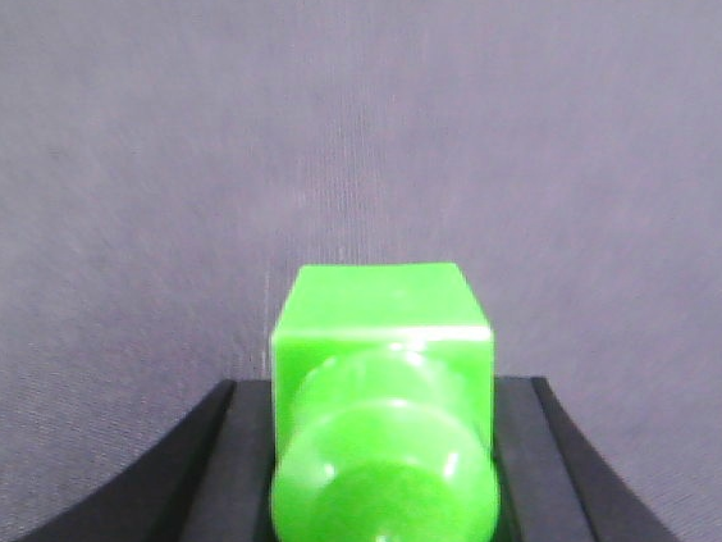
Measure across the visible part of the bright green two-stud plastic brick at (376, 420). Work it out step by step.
Physical size ~ 3.1 cm
Endpoints: (275, 420), (490, 420)
Apparent size = 490 - 275 = 215 px
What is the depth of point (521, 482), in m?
0.08
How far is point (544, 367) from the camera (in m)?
0.28
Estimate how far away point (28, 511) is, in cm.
24.5
